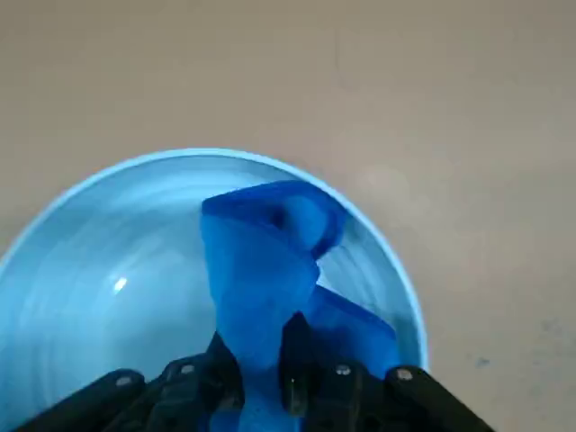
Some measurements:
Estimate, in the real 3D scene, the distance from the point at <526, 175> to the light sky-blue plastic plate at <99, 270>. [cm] 22.3 centimetres.
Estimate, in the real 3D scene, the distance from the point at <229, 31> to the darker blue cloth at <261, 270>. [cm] 12.7 centimetres.
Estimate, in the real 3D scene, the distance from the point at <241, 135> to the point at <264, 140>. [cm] 1.2 centimetres.
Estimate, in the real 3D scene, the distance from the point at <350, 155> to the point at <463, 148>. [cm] 6.0 centimetres.
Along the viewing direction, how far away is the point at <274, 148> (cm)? 17.7 centimetres.
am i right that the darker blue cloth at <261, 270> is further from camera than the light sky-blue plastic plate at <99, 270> No.
